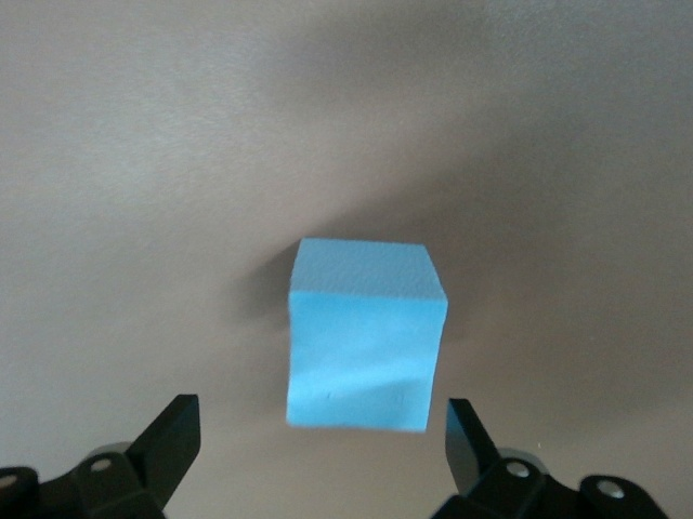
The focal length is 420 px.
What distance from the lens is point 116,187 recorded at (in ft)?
0.610

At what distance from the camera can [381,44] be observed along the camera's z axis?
0.547ft

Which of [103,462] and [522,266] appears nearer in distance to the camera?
[103,462]

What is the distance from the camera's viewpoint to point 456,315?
0.213 metres

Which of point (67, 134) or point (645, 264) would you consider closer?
point (67, 134)

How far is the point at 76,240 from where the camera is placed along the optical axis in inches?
7.67

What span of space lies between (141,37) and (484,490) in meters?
0.194

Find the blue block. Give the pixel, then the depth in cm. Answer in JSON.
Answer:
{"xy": [367, 335], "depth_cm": 14.7}

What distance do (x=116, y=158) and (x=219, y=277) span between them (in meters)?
0.069

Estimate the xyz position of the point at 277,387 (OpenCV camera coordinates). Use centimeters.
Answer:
(-3.9, 6.7, 22.8)

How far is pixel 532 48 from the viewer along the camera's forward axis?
168 mm

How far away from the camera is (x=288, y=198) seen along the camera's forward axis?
0.189 meters

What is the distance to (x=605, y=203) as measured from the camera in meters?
0.193

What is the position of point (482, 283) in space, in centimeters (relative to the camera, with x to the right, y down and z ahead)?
(6.5, 1.0, 20.7)

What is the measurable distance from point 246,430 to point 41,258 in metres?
0.137

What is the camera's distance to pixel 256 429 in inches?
9.39

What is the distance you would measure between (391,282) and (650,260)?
14.1cm

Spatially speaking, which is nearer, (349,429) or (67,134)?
(67,134)
